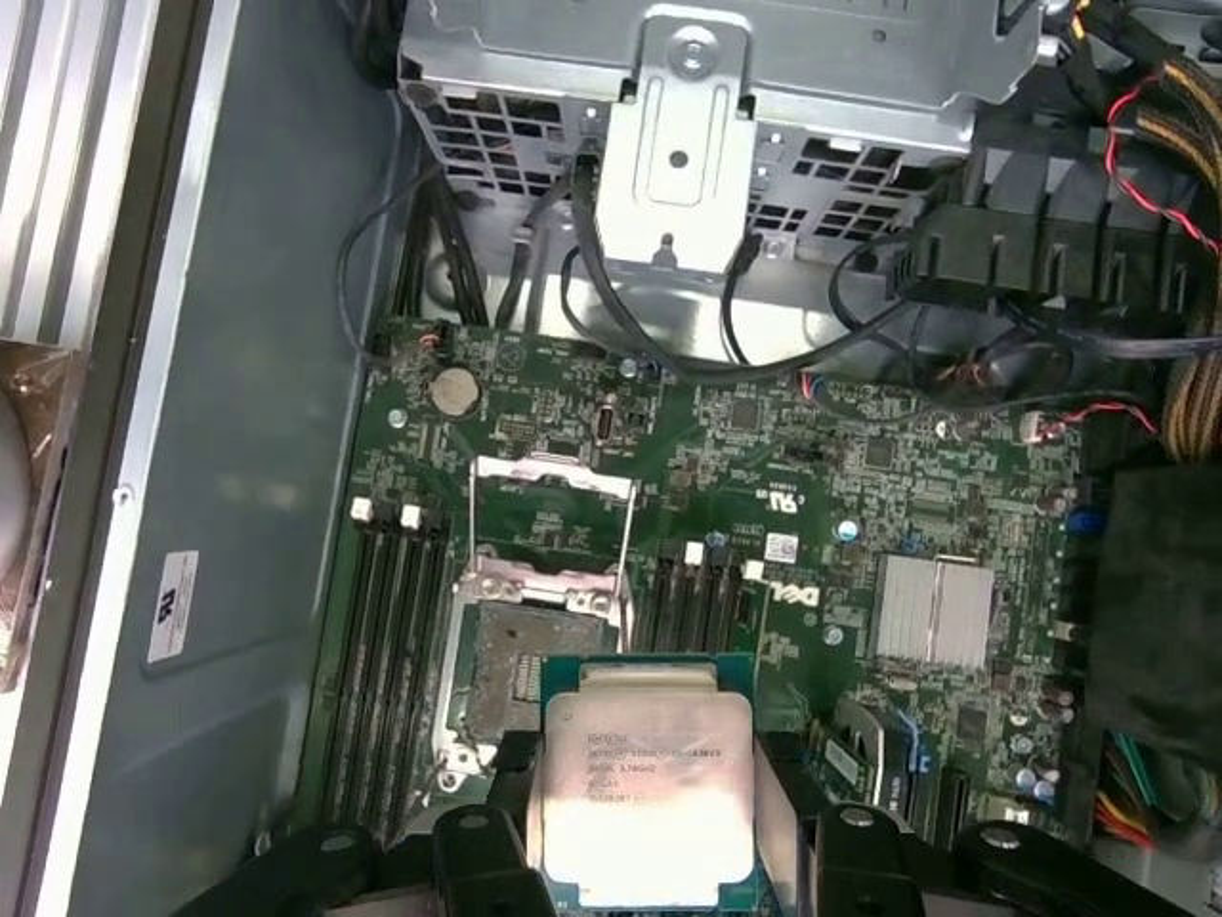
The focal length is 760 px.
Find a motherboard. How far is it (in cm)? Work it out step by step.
Position in the image: (558, 497)
Edge pixels: (332, 571), (1050, 661)
Apparent span = sqrt((1050 - 332)**2 + (661 - 571)**2) = 724 px
Actual span ~ 30.2 cm
Distance from the camera = focal length * actual span / apparent span = 760 * 30.2 / 724 = 31.7 cm
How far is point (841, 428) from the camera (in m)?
0.321
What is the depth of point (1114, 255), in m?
0.249
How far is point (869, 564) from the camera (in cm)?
31.6
